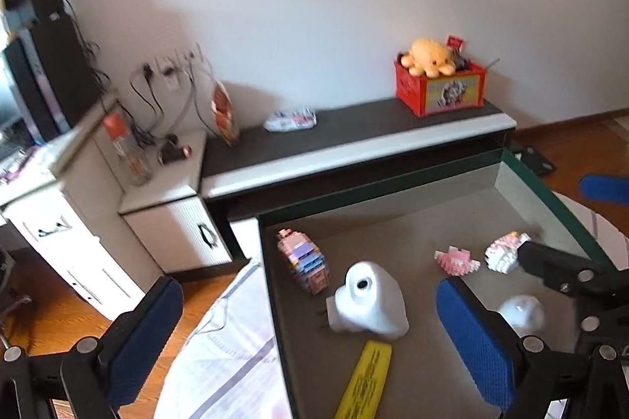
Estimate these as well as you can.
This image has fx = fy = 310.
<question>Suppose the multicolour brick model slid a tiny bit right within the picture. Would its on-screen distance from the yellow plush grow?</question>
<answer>no</answer>
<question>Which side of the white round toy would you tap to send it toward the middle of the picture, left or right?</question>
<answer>right</answer>
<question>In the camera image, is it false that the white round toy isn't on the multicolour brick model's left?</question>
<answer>no</answer>
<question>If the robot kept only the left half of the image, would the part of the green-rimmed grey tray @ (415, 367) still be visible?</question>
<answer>no</answer>
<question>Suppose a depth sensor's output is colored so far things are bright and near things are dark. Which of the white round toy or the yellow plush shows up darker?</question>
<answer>the white round toy</answer>
